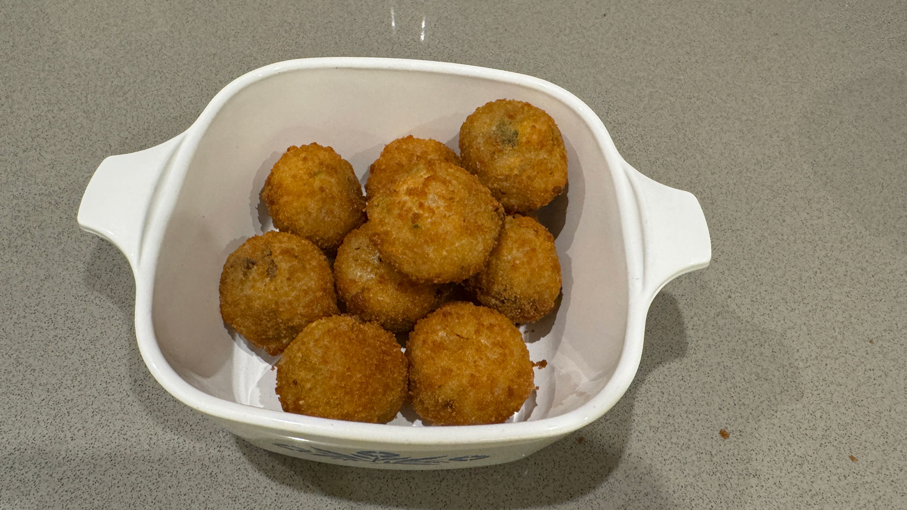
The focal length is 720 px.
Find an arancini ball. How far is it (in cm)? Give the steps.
Position in the image: (435, 224)
Endpoints: (372, 226), (503, 219)
Size in the image = √((503 - 372)² + (226 - 219)²) = 131 px
Actual size ≈ 4.4 cm
Depth = focal length × actual size / size in the image = 720 × 4.4 / 131 = 24.2 cm
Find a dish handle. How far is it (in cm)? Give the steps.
Position in the image: (125, 197)
Endpoints: (104, 237), (183, 134)
Size in the image = √((183 - 104)² + (237 - 134)²) = 130 px
Actual size ≈ 4.3 cm
Depth = focal length × actual size / size in the image = 720 × 4.3 / 130 = 23.8 cm
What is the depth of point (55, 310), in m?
0.304
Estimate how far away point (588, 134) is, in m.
0.266
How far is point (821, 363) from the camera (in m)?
0.310
